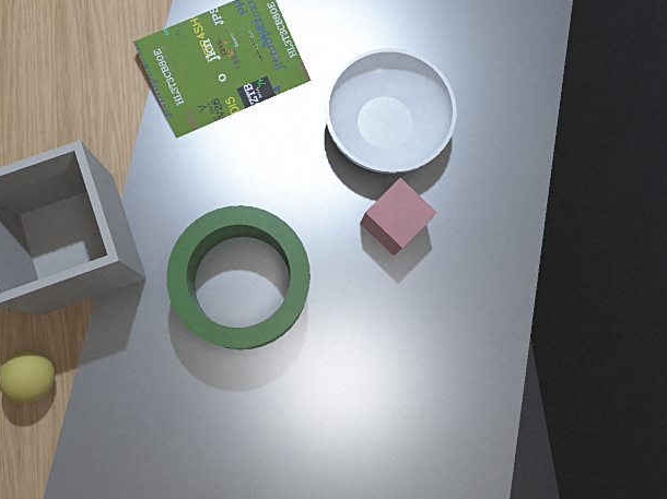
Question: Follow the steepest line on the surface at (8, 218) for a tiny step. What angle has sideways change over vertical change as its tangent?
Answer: 0°.

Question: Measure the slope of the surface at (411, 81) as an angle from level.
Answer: 39°.

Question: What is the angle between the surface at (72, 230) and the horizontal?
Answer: 0°.

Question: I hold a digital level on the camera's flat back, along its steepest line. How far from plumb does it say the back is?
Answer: 79°.

